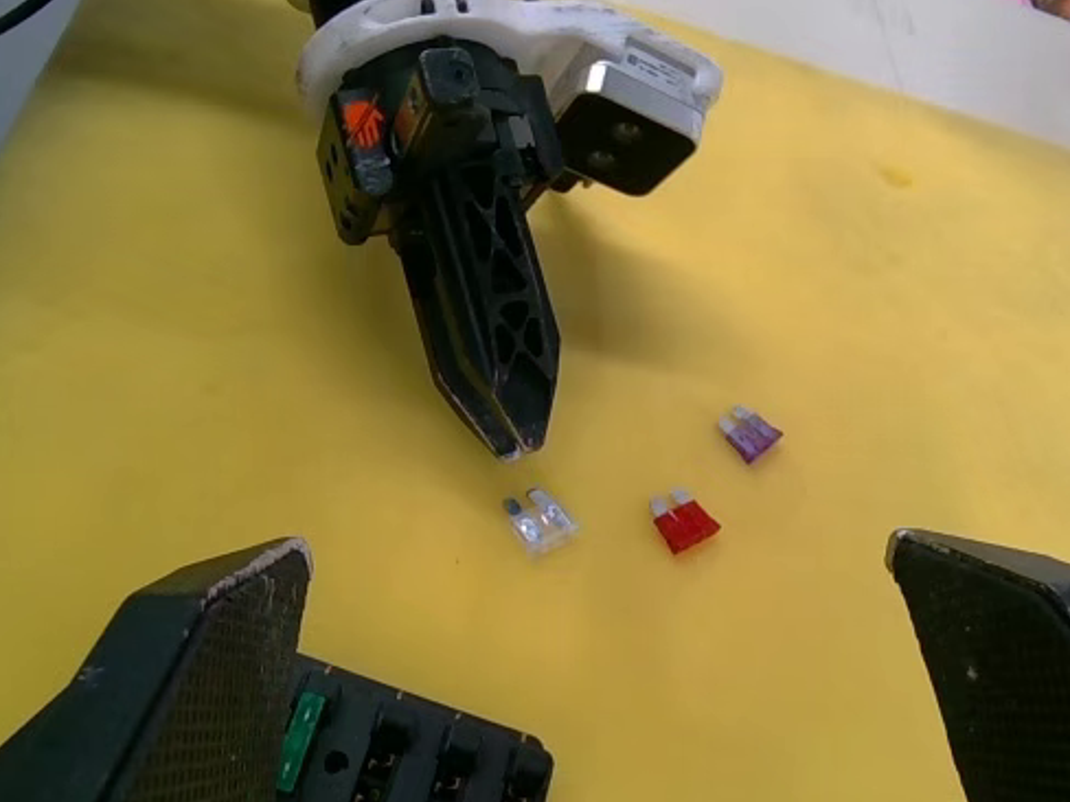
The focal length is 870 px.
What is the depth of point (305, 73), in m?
0.231
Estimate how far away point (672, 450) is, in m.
0.282
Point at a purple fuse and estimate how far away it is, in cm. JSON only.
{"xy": [748, 430], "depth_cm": 29.5}
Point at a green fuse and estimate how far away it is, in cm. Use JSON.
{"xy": [310, 704], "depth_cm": 17.5}
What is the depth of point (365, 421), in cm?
25.0
